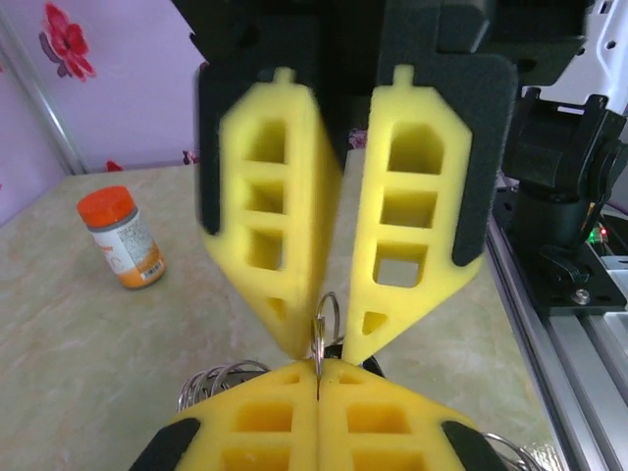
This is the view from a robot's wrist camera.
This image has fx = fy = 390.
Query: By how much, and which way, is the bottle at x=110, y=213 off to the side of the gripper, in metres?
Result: 0.209 m to the left
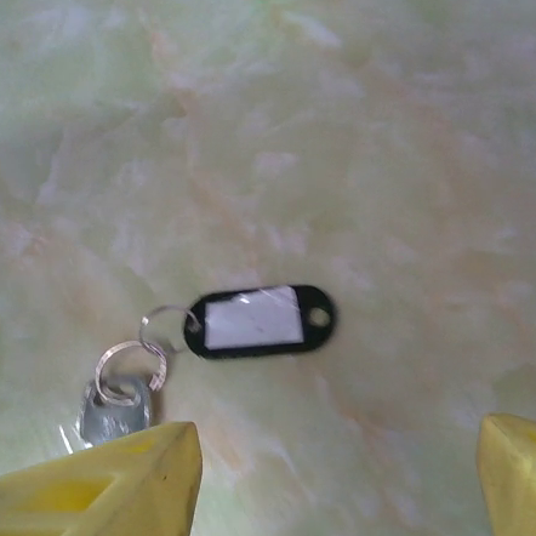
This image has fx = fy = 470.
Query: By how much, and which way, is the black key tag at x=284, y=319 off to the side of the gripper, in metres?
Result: 0.016 m to the left
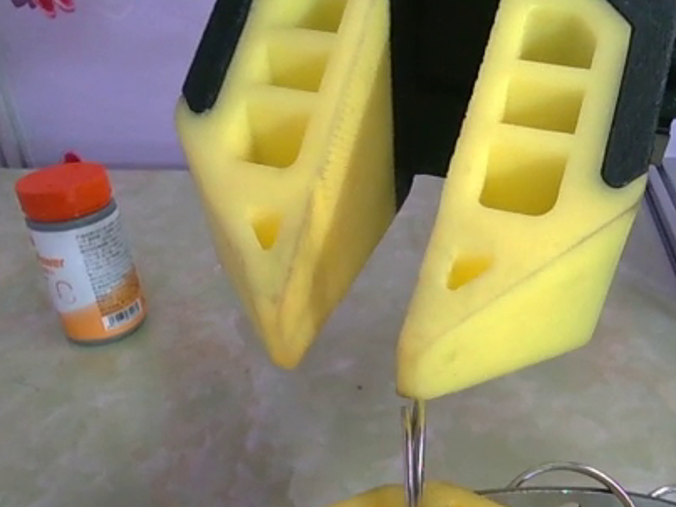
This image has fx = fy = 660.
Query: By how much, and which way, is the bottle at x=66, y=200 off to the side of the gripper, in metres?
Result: 0.205 m to the left
